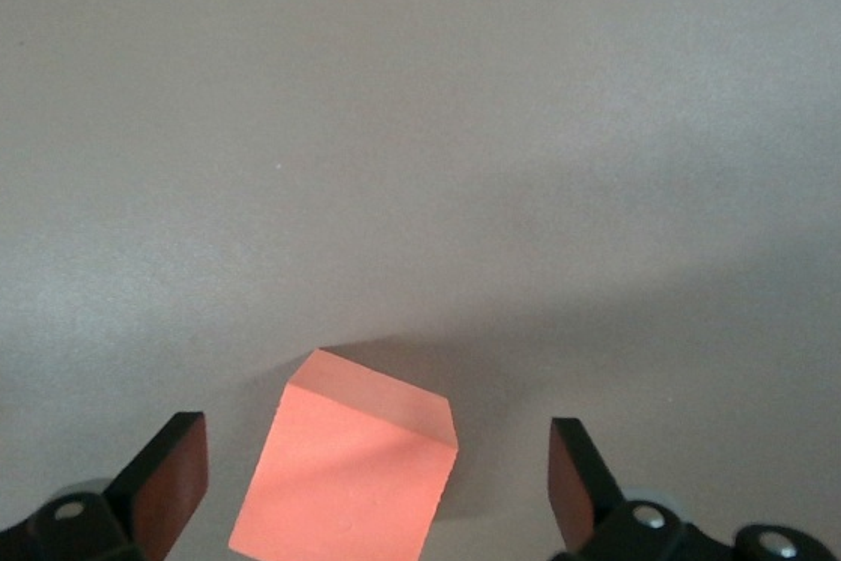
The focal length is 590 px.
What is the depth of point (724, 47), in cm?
25.6
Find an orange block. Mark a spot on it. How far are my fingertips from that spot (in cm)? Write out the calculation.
Where the fingertips would meet: at (378, 446), depth ≈ 16.4 cm
Orange block: at (348, 483), depth ≈ 19.5 cm
Ahead = object depth - fingertip depth = 19.5 - 16.4 = 3.1 cm
Right of the fingertips ≈ -1.2 cm
Down from the fingertips ≈ 2.4 cm
Straight-line distance = √(ahead² + right² + down²) = √(3.1² + (-1.2)² + 2.4²) = 4.1 cm
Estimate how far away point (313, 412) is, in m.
0.196
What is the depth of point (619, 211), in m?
0.255
